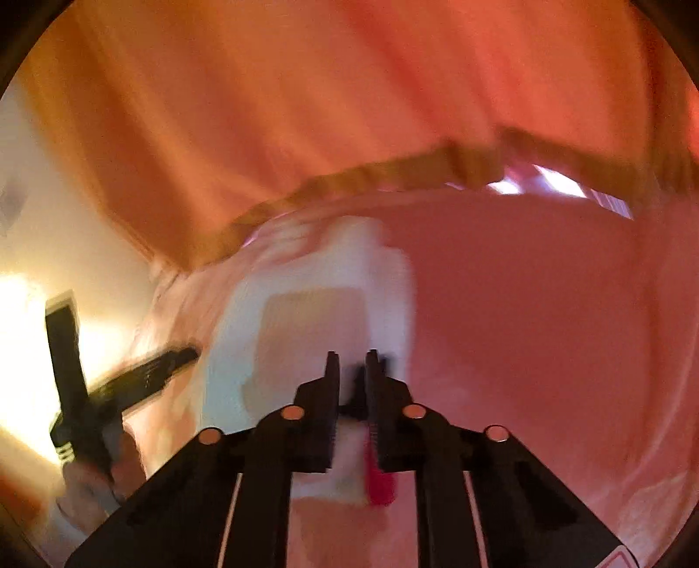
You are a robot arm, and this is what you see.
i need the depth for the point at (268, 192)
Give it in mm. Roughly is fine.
Approximately 389 mm.

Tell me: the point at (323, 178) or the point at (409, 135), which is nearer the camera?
The point at (409, 135).

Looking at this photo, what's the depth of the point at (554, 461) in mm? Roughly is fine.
Approximately 118 mm.

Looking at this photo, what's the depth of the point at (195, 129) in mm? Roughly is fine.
Approximately 277 mm.

